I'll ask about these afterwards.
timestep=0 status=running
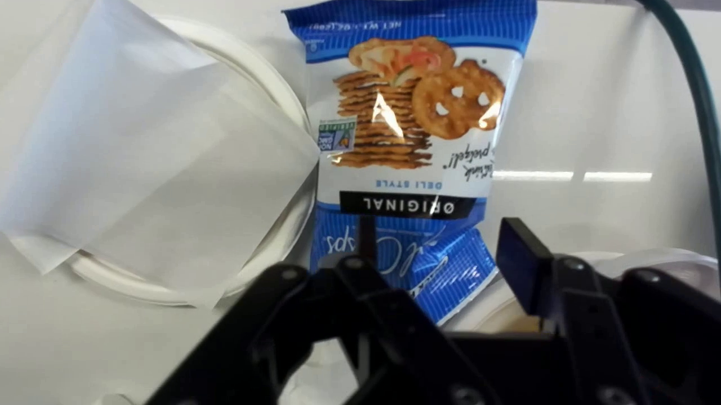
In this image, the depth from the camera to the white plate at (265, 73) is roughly 0.225 metres.
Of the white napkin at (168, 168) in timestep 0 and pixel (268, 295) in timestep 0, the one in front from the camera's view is pixel (268, 295) in timestep 0.
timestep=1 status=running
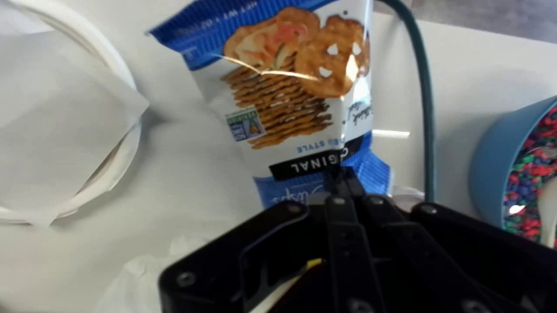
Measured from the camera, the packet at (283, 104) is 0.142 metres away.
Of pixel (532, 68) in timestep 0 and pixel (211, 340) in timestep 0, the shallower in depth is pixel (211, 340) in timestep 0.
